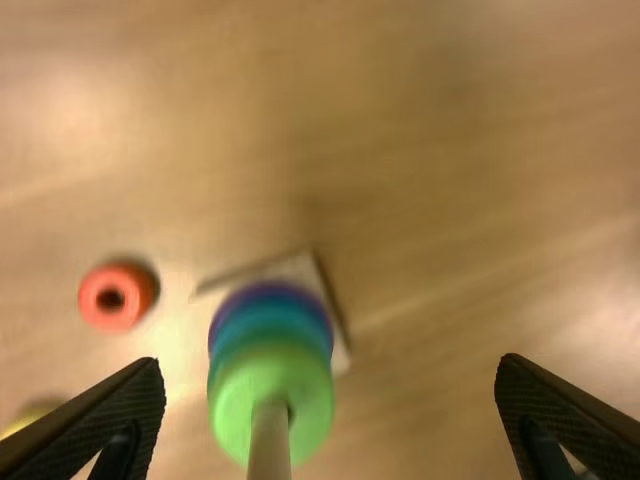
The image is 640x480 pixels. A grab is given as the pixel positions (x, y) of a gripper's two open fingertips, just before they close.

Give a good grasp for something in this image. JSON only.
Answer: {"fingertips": [[91, 253], [151, 331]]}

